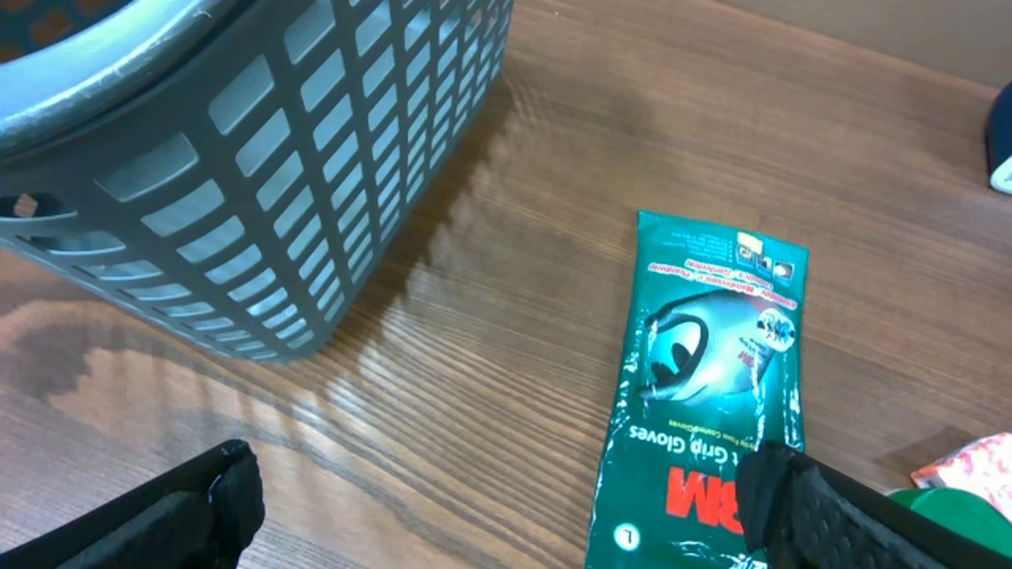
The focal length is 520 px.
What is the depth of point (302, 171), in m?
0.213
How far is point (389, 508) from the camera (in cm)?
32.7
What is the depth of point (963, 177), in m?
0.486
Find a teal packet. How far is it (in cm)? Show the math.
Position in the image: (707, 395)
Edges: (617, 390), (800, 419)
Span in pixels = √((800 − 617)² + (419 − 390)²) = 185 px
Real span ≈ 12.8 cm
Distance from the camera = focal length × real span / span in pixels = 520 × 12.8 / 185 = 36.0 cm
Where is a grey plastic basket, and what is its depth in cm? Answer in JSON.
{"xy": [215, 173], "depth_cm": 16.5}
